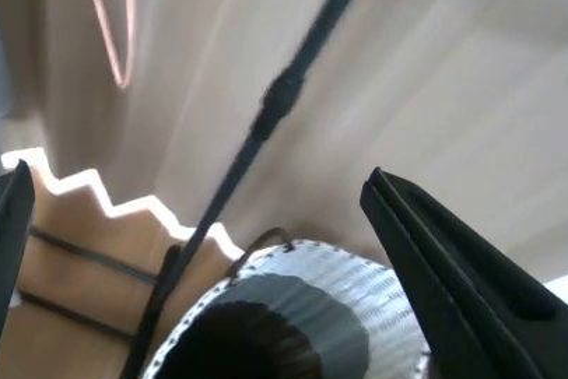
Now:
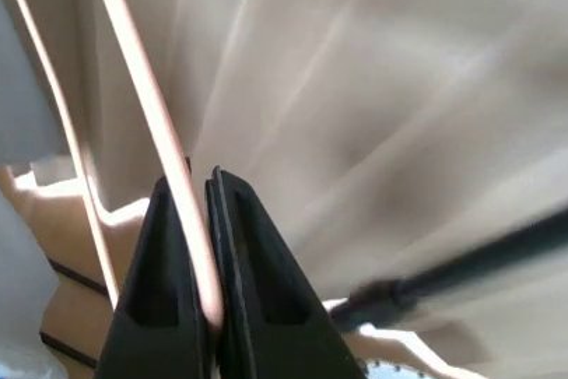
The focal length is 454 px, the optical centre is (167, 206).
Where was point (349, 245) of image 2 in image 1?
[272, 165]
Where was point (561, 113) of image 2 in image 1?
out of view
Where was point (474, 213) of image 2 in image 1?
[362, 105]
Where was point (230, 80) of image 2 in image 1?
[162, 2]
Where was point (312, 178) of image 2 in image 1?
[235, 95]
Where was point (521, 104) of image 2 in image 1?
out of view
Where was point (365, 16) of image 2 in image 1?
out of view
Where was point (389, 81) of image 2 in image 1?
out of view
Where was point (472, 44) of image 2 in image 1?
out of view
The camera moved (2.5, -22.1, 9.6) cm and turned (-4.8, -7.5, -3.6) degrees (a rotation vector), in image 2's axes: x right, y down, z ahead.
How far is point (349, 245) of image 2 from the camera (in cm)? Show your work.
In image 1: (272, 165)
Lens distortion: small
Corrected for the turn = (272, 165) rotated by (4.8, 7.5, 3.6) degrees = (342, 133)
Parallax in y = 133 − 245 = -112 px
Pixels from centre = 133 − 206 = -73 px
Depth = (focal length × move down − pixels from centre × move ahead) ÷ parallax = (454 × (-22.1) − (-73) × 9.6) ÷ (-112) = (-10033.4 − (-700.8)) ÷ (-112) = -9332.6 ÷ (-112) = 83.3 cm
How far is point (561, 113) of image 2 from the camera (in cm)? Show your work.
In image 1: out of view, so can't triangulate
Estimated depth ≈ 44.0 cm
